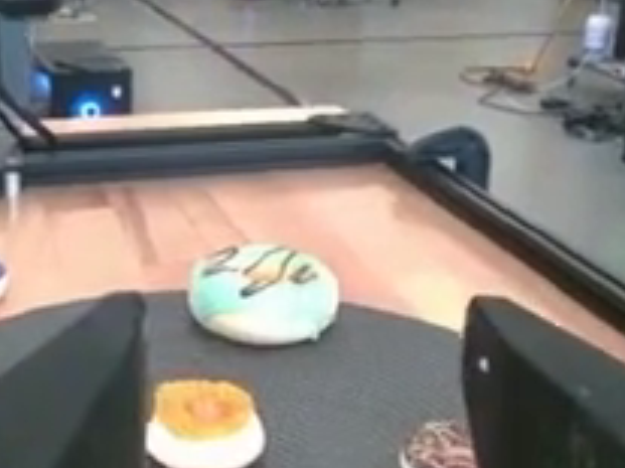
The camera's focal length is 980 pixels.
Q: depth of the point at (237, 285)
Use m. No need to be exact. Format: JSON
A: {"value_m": 0.52}
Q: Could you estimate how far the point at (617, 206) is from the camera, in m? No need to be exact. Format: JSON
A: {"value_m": 2.99}
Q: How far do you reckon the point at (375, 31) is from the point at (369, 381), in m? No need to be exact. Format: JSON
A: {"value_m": 3.98}
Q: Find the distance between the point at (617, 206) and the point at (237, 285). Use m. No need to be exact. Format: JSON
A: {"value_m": 2.65}
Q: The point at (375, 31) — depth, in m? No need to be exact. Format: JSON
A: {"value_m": 4.35}
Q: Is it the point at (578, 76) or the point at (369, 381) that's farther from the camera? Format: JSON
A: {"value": "point at (578, 76)"}
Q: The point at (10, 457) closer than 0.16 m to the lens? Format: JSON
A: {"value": true}
